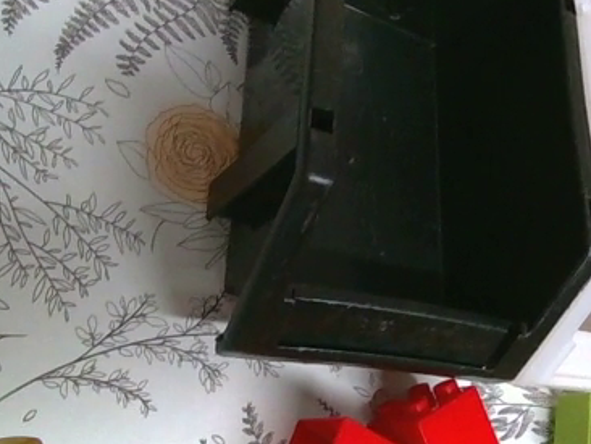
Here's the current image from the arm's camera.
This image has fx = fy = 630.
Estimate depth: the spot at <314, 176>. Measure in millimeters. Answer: The spot at <314, 176> lies at roughly 162mm from the camera.
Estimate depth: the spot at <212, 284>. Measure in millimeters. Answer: The spot at <212, 284> lies at roughly 225mm from the camera.
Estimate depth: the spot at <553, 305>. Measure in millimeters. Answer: The spot at <553, 305> lies at roughly 217mm from the camera.
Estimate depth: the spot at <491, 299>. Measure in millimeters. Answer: The spot at <491, 299> lies at roughly 242mm from the camera.
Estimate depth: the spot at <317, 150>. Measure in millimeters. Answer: The spot at <317, 150> lies at roughly 164mm from the camera.
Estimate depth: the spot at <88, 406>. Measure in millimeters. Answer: The spot at <88, 406> lies at roughly 195mm from the camera.
